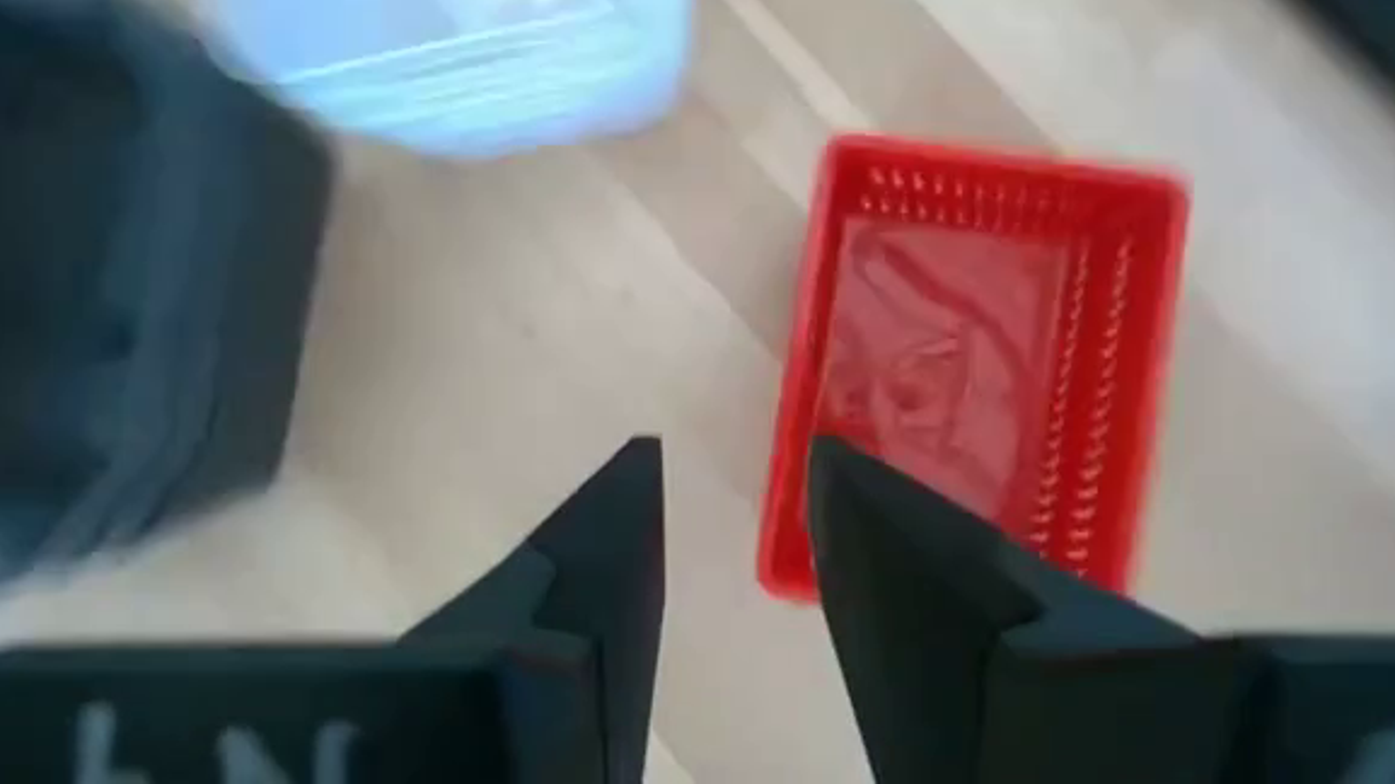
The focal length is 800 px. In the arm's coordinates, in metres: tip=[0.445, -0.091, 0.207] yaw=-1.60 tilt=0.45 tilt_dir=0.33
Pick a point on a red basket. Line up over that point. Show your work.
Red basket: pixel (987, 279)
Going straight down, the gripper lands at: (769, 425)
Gap right in the image: about 0.084 m
Gap up in the image: about 0.057 m
Image right, in the arm's axes = (cos(yaw), sin(yaw)) = (cos(-1.60), sin(-1.60)) = (-0.029, -1.000)
Image up, in the arm's axes = (-sin(yaw), cos(yaw)) = (1.000, -0.029)
Move = gap right * image right + gap up * image up = 0.084 * (-0.029, -1.000) + 0.057 * (1.000, -0.029) = (0.055, -0.086) m
Target = tip + move = (0.445, -0.091) + (0.055, -0.086) = (0.500, -0.177) m
Distance to move = sqrt(0.055^2 + (-0.086)^2) = 0.102 m
Lined up already (within 0.02 m)? 0.102 >= 0.02, so no
